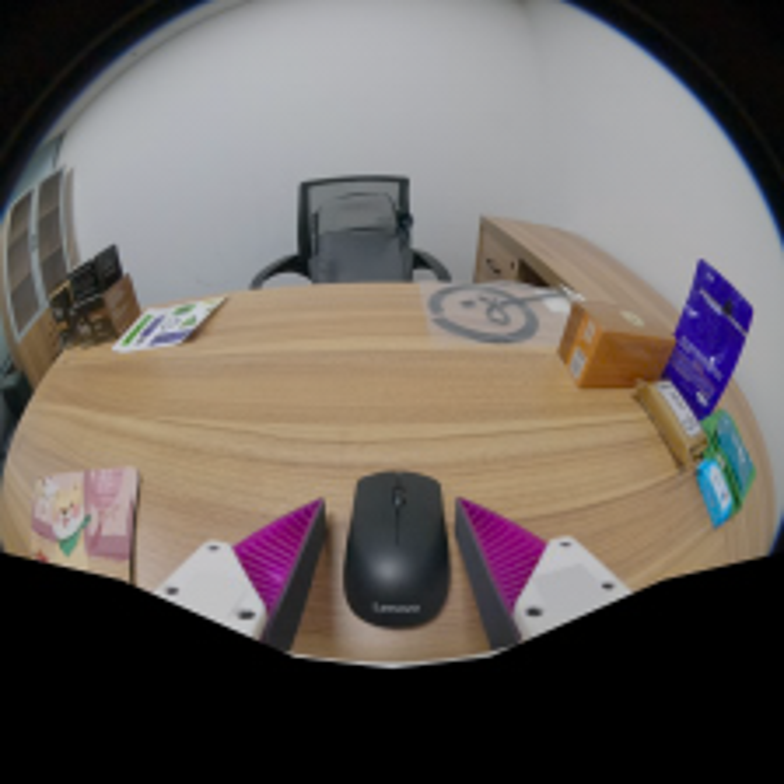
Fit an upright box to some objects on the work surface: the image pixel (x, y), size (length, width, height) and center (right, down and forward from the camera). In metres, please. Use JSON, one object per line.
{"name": "black computer mouse", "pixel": [397, 572], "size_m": [0.100, 0.056, 0.030], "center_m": [0.002, 0.091, 0.164]}

